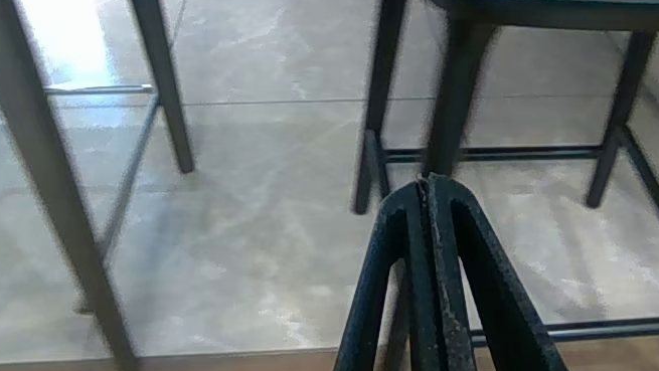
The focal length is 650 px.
How far into the scene is point column 358, row 228, counting from the camera in m? Digits only.

1.07

How far into the scene is point column 33, row 176, counting from the camera in m? Digits only.

0.67

How far into the scene is point column 575, row 212, counting from the camera in m? Digits only.

1.09

How far into the scene is point column 567, row 42, counting from the camera in m? Digits only.

1.54

How far into the scene is point column 575, row 94, counting from the camera in m? Digits only.

1.37

How far into the scene is point column 316, row 78, counting from the camera in m? Digits only.

1.42

Depth estimate for point column 532, row 120, please. In m, please. Digits only.

1.30

